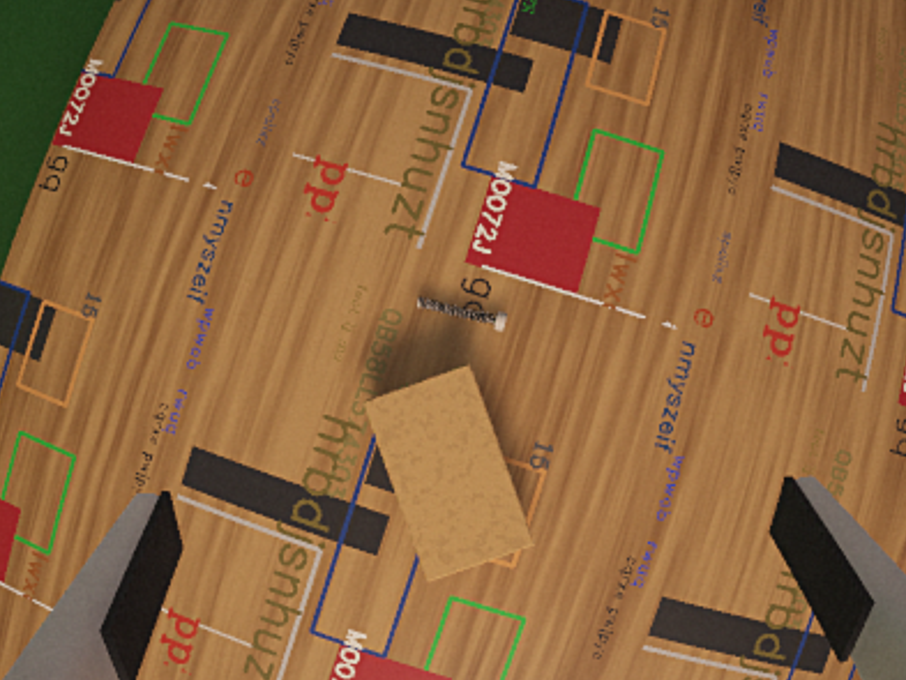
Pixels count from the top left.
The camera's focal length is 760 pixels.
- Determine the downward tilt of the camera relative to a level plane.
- 84 degrees.
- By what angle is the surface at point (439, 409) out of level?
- 0 degrees.
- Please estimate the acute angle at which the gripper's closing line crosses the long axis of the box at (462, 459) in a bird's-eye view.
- 71 degrees.
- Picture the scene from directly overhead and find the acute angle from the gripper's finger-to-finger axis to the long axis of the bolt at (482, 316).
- 14 degrees.
